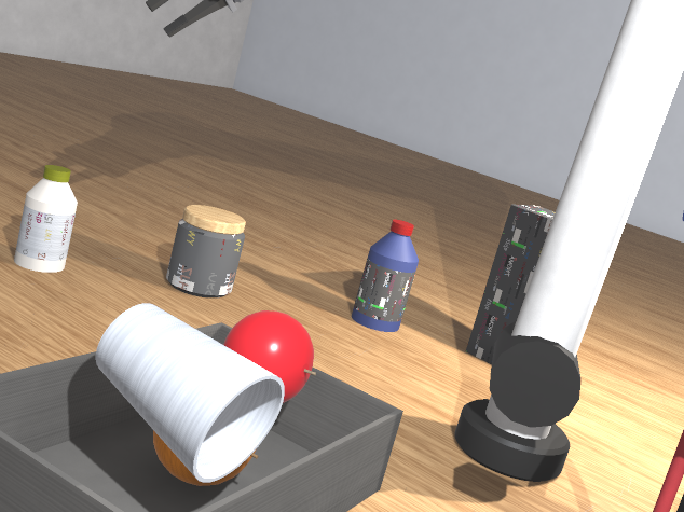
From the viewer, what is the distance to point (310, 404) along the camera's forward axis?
0.780 meters

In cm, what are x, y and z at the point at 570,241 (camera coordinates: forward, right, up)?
(81.4, 21.3, 1.3)

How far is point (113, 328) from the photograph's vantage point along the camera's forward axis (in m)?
0.616

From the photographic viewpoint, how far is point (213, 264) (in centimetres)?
110.2

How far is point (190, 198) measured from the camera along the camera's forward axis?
1.637 meters

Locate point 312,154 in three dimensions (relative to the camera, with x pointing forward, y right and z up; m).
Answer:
(2.633, -0.089, 0.305)

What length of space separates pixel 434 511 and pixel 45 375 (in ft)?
1.099

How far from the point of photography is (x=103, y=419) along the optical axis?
72.3 cm

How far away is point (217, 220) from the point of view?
1097 mm

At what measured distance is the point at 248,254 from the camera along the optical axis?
136.8 centimetres

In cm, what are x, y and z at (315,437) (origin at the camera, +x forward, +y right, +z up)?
(77.9, -2.3, -16.0)

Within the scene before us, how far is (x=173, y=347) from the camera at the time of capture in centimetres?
59.6

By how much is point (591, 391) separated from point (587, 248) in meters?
0.409

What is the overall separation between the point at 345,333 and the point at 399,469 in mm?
342

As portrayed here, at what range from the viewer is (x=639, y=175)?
0.800 metres

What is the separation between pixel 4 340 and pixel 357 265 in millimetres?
725

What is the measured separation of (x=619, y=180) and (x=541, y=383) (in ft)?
0.665

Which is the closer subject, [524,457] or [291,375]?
[291,375]

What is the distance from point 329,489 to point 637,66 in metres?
0.452
